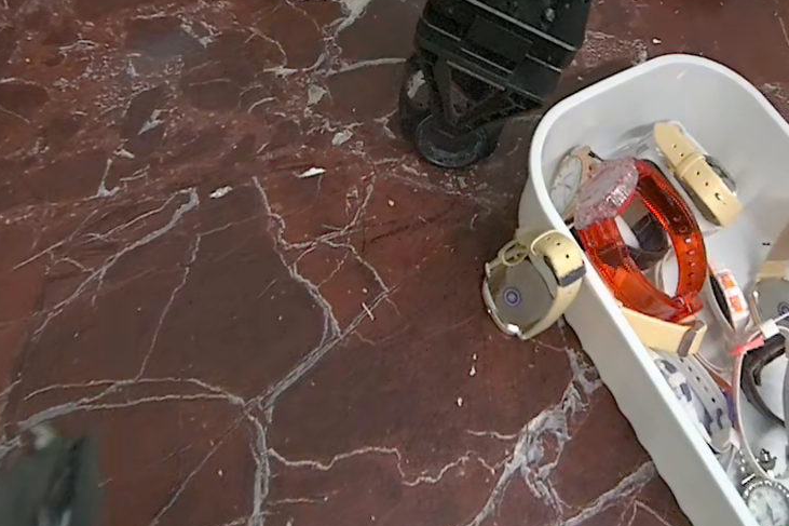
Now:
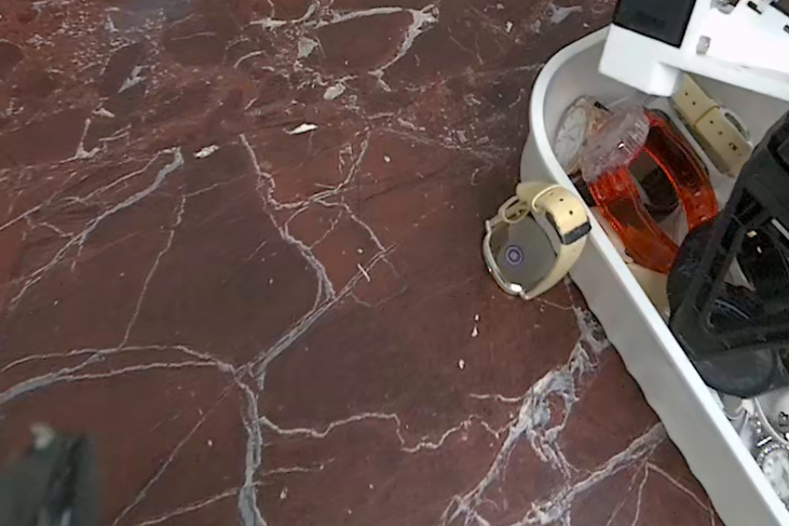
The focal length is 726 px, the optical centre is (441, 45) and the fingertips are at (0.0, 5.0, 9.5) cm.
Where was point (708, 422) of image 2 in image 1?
[697, 460]
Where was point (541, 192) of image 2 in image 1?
[540, 236]
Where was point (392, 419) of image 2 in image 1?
[393, 454]
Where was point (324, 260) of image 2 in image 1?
[330, 299]
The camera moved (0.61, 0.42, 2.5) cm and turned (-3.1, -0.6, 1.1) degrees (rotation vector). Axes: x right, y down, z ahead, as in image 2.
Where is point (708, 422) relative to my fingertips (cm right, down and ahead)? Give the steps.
In image 1: (697, 460)
Lens distortion: small, but non-square pixels can throw off triangulation
Depth ≈ 29.3 cm
Right of the camera ≈ 10.8 cm
Down from the camera ≈ 14.3 cm
From the fingertips = (right, down, depth) - fingertips = (10.8, 14.3, 29.3) - (0.0, 5.0, 9.5) = (10.8, 9.3, 19.8) cm
Between the fingers? no
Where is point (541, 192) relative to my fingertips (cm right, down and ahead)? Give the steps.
In image 1: (540, 236)
Lens distortion: small
Corrected for the turn = (540, 236) rotated by (3.1, 0.6, -1.1) degrees = (550, 193)
Disparity in x = 550 - 541 = 9 px, too small to triangulate
Depth ≈ 31.5 cm
Right of the camera ≈ 4.4 cm
Down from the camera ≈ 5.9 cm
From the fingertips = (right, down, depth) - fingertips = (4.4, 5.9, 31.5) - (0.0, 5.0, 9.5) = (4.4, 0.9, 22.0) cm
Between the fingers? no
